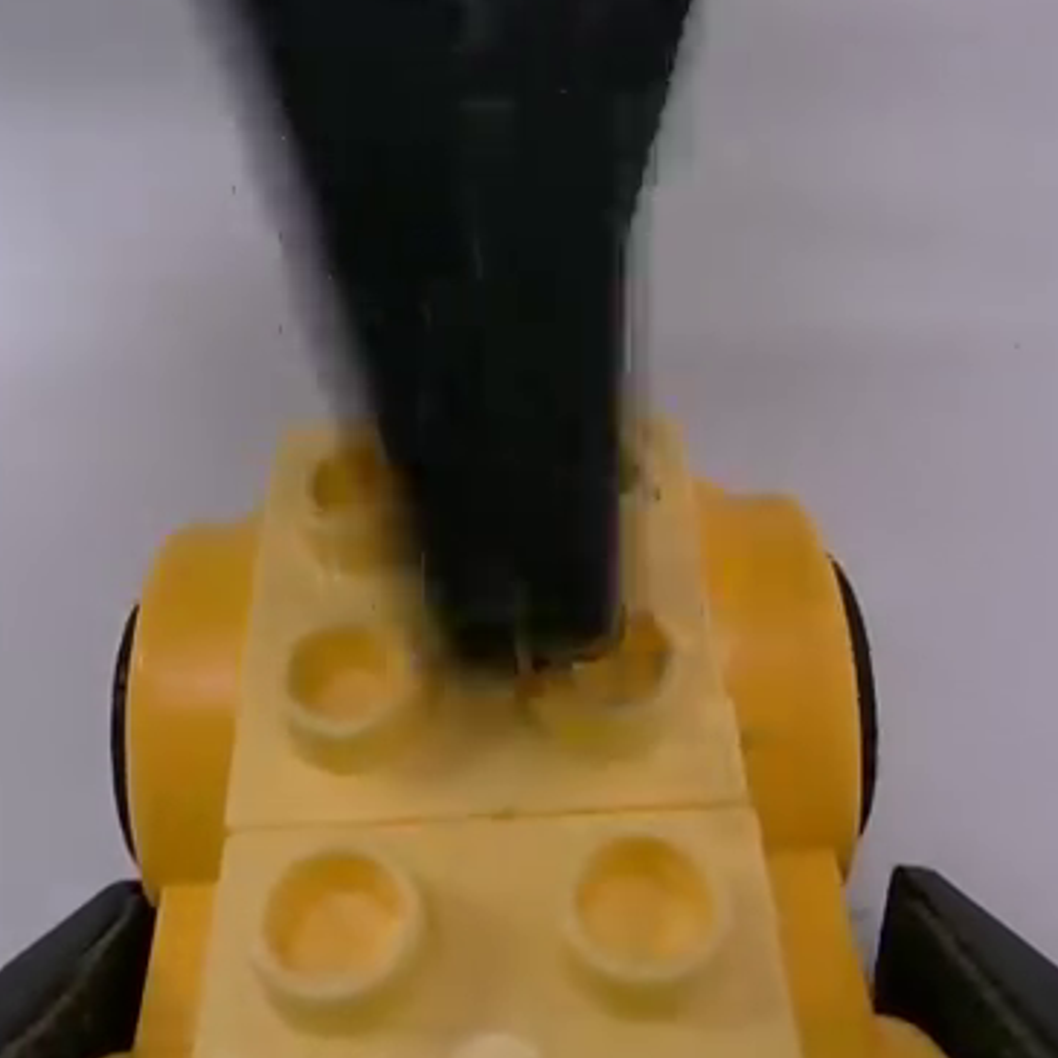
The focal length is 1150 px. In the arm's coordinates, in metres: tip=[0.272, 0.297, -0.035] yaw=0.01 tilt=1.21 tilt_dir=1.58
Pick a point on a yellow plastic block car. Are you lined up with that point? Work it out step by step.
Yellow plastic block car: at (492, 975)
Where the gripper would land if it went straight down: (526, 942)
Gap right in the picture ~ -0.001 m
Gap up in the picture ~ -0.015 m
Picture right, in the arm's axes = (cos(yaw), sin(yaw)) = (cos(0.01), sin(0.01)) = (1.000, 0.010)
Picture up, in the arm's axes = (-sin(yaw), cos(yaw)) = (-0.010, 1.000)
Move = gap right * picture right + gap up * picture up = -0.001 * (1.000, 0.010) + (-0.015) * (-0.010, 1.000) = (-0.001, -0.015) m
New position = tip + move = (0.272, 0.297) + (-0.001, -0.015) = (0.271, 0.282) m
Length of the move = sqrt((-0.001)**2 + (-0.015)**2) = 0.015 m
Lined up (within 0.02 m)? 0.015 < 0.02, so yes
